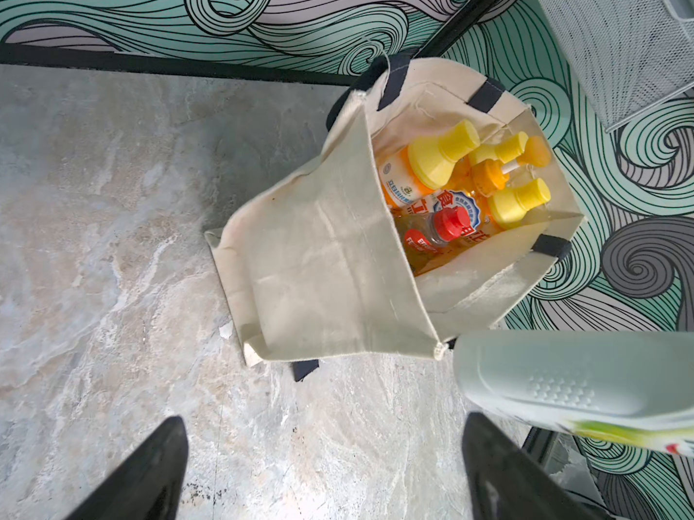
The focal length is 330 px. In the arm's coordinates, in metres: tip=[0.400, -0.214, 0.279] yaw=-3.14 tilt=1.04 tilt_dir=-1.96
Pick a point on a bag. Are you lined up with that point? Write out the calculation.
Bag: at (322, 289)
Spot straight below the gripper: (162, 415)
Error right in the picture ≈ 0.068 m
Error up in the picture ≈ 0.080 m
Picture right, in the arm's axes = (cos(yaw), sin(yaw)) = (cos(-3.14), sin(-3.14)) = (-1.000, -0.002)
Picture up, in the arm's axes = (-sin(yaw), cos(yaw)) = (0.002, -1.000)
Move = error right * picture right + error up * picture up = 0.068 * (-1.000, -0.002) + 0.080 * (0.002, -1.000) = (-0.068, -0.080) m
New position = tip + move = (0.400, -0.214) + (-0.068, -0.080) = (0.332, -0.294) m
Distance to move = sqrt((-0.068)^2 + (-0.080)^2) = 0.105 m
Lined up (within 0.02 m)? 0.105 >= 0.02, so no
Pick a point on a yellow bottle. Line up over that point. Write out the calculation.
Yellow bottle: at (416, 171)
Spot straight below the gripper: (162, 415)
Error right in the picture ≈ 0.167 m
Error up in the picture ≈ 0.208 m
Picture right, in the arm's axes = (cos(yaw), sin(yaw)) = (cos(-3.14), sin(-3.14)) = (-1.000, -0.002)
Picture up, in the arm's axes = (-sin(yaw), cos(yaw)) = (0.002, -1.000)
Move = error right * picture right + error up * picture up = 0.167 * (-1.000, -0.002) + 0.208 * (0.002, -1.000) = (-0.167, -0.208) m
New position = tip + move = (0.400, -0.214) + (-0.167, -0.208) = (0.233, -0.422) m
Distance to move = sqrt((-0.167)^2 + (-0.208)^2) = 0.267 m
Lined up before moving (within 0.02 m)? 0.267 >= 0.02, so no
